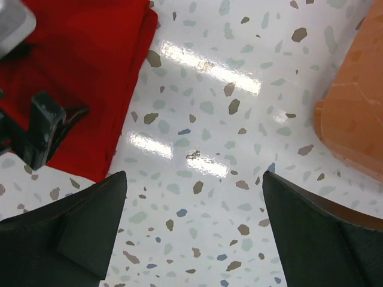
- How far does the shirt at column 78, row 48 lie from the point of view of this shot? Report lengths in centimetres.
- ~26.2 cm
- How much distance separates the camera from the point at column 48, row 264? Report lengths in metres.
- ~0.071 m
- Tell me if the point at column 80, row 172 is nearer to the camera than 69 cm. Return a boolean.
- true
